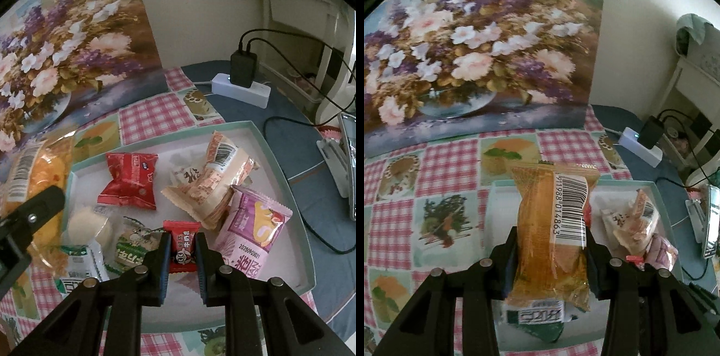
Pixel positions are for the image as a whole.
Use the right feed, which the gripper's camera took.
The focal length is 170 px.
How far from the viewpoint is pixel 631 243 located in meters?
0.179

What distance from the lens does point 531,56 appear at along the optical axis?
25.2 cm

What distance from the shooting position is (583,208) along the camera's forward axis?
0.344 feet

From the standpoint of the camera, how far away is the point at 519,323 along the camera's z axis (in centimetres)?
11.5

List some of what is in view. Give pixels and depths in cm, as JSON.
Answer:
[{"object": "long orange bread packet", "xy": [549, 218], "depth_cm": 9.8}]

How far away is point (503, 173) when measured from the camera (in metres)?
0.280

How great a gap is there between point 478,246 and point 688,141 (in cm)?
76.5

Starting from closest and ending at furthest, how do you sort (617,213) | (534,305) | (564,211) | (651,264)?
(564,211), (534,305), (651,264), (617,213)

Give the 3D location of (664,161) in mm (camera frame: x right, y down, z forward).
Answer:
(328, -50, 362)

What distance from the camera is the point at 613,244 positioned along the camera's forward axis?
0.716 feet

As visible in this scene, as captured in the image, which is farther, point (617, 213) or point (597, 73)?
point (597, 73)

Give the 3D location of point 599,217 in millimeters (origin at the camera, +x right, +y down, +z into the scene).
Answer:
(91, 62, 248)

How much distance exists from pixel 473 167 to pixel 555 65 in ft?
0.808

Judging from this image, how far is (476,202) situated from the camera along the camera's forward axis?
0.804 ft

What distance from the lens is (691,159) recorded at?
1.147ft

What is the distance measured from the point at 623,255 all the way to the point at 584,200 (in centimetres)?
17.2

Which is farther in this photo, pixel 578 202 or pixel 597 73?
pixel 597 73

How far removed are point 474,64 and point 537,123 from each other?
0.182 meters
